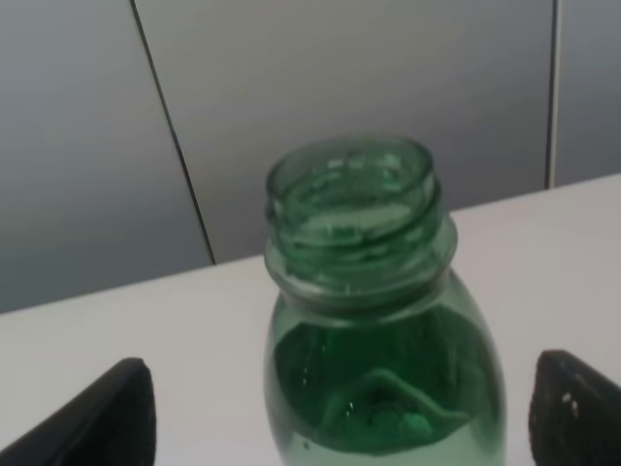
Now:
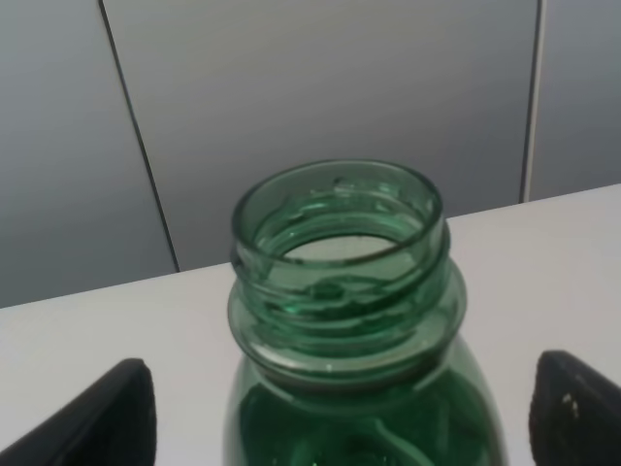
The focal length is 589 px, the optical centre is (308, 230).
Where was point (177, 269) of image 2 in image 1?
[213, 262]
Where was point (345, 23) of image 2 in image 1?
[367, 28]
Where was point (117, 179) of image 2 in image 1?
[157, 181]
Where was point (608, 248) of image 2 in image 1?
out of view
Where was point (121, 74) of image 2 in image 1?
[159, 83]
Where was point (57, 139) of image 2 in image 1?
[102, 145]
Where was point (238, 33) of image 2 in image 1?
[266, 41]
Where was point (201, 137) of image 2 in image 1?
[233, 140]
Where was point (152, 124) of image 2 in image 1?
[188, 129]
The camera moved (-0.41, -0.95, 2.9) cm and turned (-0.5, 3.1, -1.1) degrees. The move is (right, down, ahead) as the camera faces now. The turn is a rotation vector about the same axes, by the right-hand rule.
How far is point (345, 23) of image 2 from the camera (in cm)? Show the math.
In image 1: (367, 28)
Lens distortion: small
Without the rotation = (367, 28) rotated by (0.5, -3.1, 1.1) degrees = (339, 24)
Disparity in x = 339 - 345 = -6 px, too small to triangulate
Depth by eye ≈ 53.3 cm
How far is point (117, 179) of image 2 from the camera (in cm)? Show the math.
In image 1: (157, 181)
Lens distortion: small
Without the rotation = (157, 181) rotated by (0.5, -3.1, 1.1) degrees = (123, 172)
Disparity in y = 172 - 179 = -7 px, too small to triangulate
Depth by eye ≈ 56.4 cm
